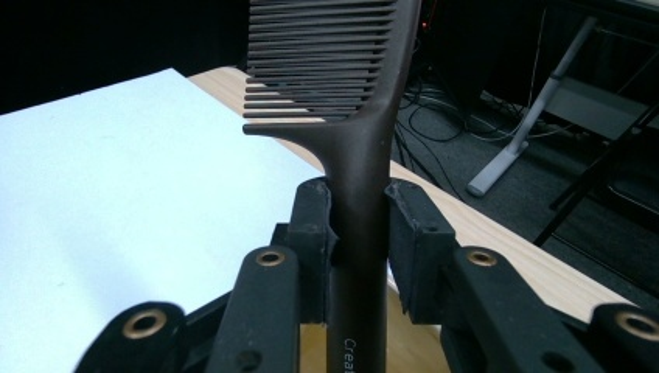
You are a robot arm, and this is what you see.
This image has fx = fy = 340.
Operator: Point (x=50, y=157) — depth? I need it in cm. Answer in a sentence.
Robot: The camera depth at point (x=50, y=157) is 32.8 centimeters.
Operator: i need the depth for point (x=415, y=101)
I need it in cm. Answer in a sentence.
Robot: The estimated depth of point (x=415, y=101) from the camera is 186.4 centimeters.
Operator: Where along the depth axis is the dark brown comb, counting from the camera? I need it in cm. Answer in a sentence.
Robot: The dark brown comb appears at a camera distance of 8.3 centimeters.
